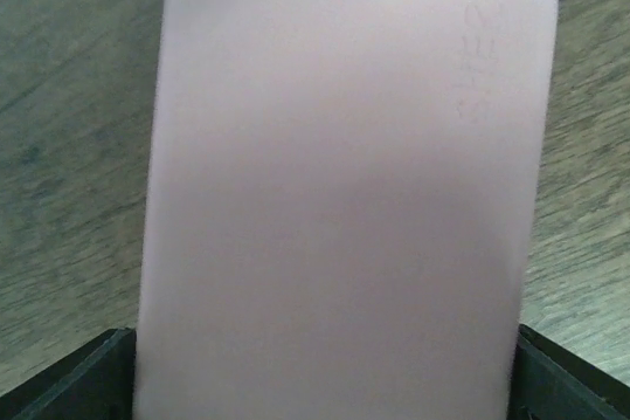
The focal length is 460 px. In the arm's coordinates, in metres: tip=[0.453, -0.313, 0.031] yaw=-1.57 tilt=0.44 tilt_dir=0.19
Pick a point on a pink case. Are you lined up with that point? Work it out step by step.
Pink case: pixel (354, 66)
Spot straight below the gripper: (317, 353)
Offset right in the image ≈ 0.009 m
Offset up in the image ≈ 0.055 m
Image right, in the arm's axes = (cos(yaw), sin(yaw)) = (cos(-1.57), sin(-1.57)) = (0.001, -1.000)
Image up, in the arm's axes = (-sin(yaw), cos(yaw)) = (1.000, 0.001)
Move = offset right × image right + offset up × image up = 0.009 × (0.001, -1.000) + 0.055 × (1.000, 0.001) = (0.055, -0.009) m
Target = tip + move = (0.453, -0.313) + (0.055, -0.009) = (0.508, -0.322) m
Length of the move = √(0.055² + (-0.009)²) = 0.056 m
Lined up (within 0.02 m)? 0.056 ≥ 0.02, so no
